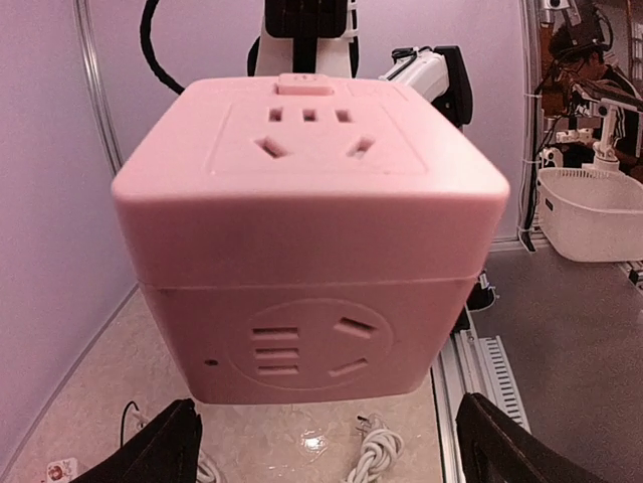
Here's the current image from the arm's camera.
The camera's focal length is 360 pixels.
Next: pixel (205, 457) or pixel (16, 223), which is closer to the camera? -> Pixel (205, 457)
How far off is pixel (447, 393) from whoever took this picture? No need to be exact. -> 19 inches
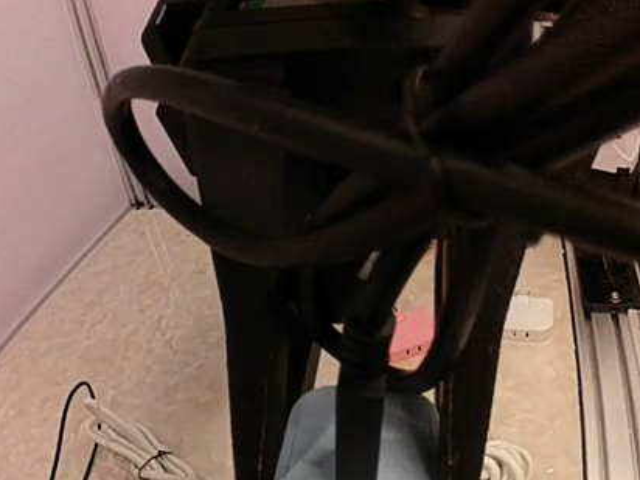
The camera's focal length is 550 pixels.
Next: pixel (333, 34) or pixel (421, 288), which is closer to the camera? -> Pixel (333, 34)
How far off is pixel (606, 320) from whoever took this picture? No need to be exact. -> 20 inches
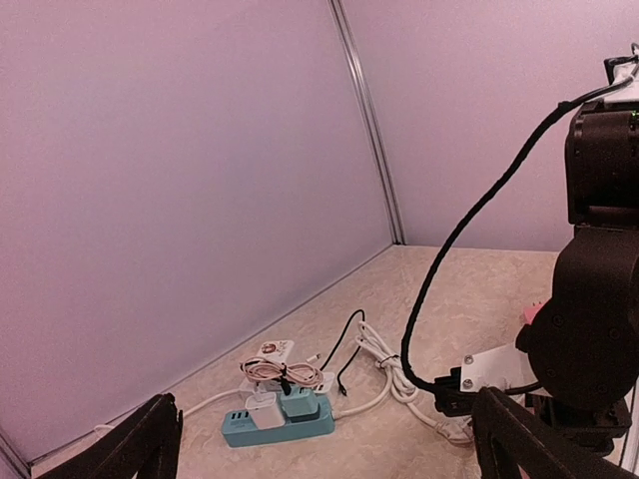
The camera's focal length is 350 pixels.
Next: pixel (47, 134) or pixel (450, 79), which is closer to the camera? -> Pixel (47, 134)
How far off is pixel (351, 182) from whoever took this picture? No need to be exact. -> 40 inches
